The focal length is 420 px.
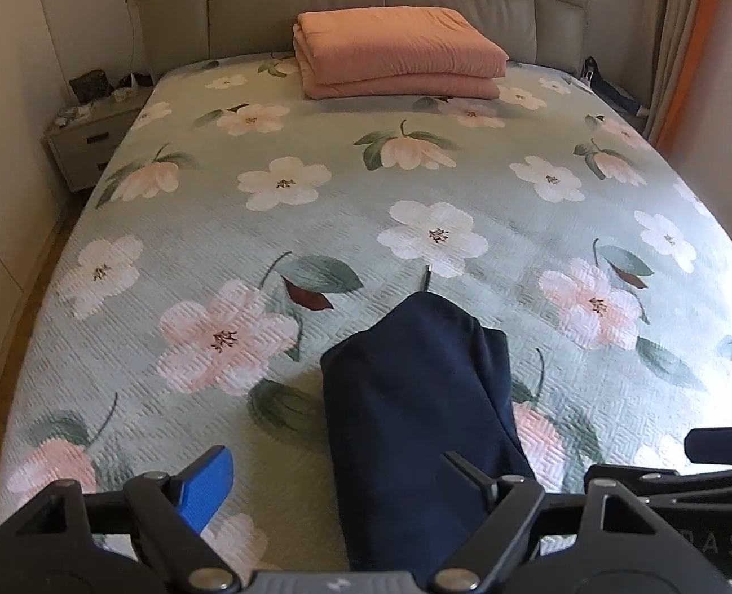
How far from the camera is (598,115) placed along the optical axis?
127.3cm

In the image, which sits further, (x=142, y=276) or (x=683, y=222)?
(x=683, y=222)

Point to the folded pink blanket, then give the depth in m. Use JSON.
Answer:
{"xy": [398, 51], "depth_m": 1.056}

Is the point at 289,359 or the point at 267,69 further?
the point at 267,69

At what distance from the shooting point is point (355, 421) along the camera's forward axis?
1.364 feet

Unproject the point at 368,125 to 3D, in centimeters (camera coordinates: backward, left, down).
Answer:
(-102.3, -1.2, -44.4)

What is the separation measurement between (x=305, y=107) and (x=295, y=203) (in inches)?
18.46

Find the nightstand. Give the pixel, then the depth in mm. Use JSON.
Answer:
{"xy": [83, 143], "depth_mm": 1388}

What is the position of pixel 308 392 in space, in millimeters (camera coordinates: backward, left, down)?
(-524, 74, 122)

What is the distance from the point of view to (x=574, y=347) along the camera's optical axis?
1.966ft

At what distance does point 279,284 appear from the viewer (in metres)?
0.645

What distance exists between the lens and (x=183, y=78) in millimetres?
1288

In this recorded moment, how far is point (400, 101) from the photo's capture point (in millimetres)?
1138

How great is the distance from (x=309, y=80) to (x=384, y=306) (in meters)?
0.842

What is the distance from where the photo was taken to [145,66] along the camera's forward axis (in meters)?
1.457

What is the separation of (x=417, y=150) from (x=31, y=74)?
1593mm

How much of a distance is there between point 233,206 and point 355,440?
0.557 meters

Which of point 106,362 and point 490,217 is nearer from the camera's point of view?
point 106,362

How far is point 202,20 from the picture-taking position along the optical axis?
1.256 m
